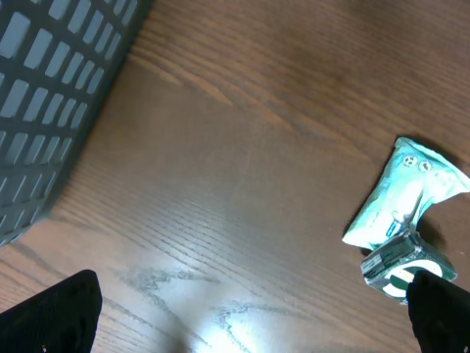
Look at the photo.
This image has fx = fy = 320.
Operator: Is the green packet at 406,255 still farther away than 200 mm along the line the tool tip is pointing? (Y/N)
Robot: N
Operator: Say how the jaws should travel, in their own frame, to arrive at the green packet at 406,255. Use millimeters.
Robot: Right: 143 mm, then down: 119 mm, then forward: 158 mm
